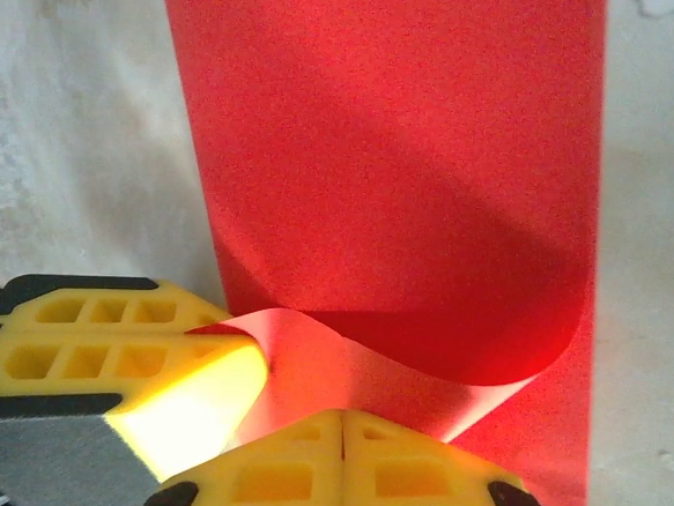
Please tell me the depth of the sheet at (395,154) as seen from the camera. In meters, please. Approx. 0.083 meters.
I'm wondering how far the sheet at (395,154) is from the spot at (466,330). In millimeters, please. Approx. 34 millimeters.
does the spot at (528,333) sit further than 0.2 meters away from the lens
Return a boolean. False
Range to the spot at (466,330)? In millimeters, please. Approx. 81 millimeters.
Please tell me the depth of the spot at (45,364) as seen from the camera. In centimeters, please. Approx. 10.8 centimeters.
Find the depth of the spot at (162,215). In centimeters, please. Approx. 15.1 centimeters.
